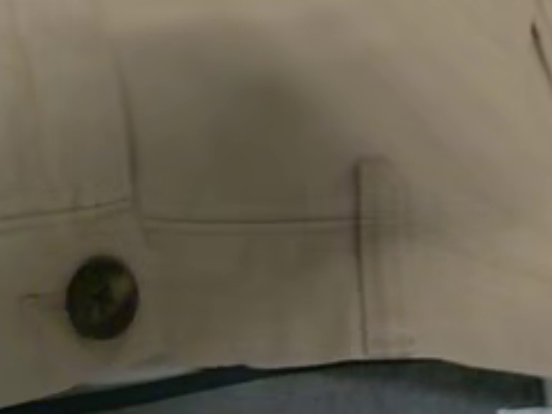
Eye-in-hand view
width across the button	1.8 cm
